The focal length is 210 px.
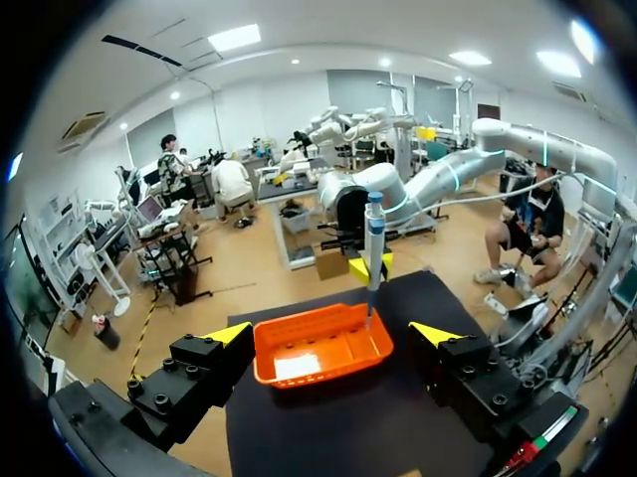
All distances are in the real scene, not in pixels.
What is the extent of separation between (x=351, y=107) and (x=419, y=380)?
540.0 centimetres

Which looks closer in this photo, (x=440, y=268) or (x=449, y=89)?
(x=440, y=268)

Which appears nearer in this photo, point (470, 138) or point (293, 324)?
point (293, 324)

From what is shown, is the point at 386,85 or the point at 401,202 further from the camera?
the point at 386,85

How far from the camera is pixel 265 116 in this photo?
389.2cm

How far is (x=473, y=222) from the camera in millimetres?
2355

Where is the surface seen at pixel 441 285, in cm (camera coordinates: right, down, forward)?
(36.5, 11.9, 61.1)

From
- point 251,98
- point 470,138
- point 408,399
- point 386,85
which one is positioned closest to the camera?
point 408,399

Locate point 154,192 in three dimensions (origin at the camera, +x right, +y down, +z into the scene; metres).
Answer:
(-3.855, -1.260, 3.375)

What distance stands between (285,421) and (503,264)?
90.09 inches

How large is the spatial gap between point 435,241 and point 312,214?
1573 mm

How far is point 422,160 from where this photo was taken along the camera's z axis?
2.161 m

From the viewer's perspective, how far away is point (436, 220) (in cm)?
241.9

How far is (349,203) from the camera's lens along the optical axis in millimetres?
349

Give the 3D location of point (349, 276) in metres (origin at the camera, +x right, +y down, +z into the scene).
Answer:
(0.182, 0.241, 1.816)

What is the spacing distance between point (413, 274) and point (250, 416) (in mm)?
635

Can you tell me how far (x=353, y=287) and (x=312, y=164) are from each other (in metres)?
1.298

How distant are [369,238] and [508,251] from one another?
8.521 feet

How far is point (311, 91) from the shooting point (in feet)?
12.586

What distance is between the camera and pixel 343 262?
69.28 inches

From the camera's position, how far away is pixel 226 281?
73.70 inches

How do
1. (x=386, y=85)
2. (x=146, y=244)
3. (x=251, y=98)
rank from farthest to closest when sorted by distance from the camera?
(x=251, y=98)
(x=386, y=85)
(x=146, y=244)

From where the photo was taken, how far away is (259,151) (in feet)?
10.589
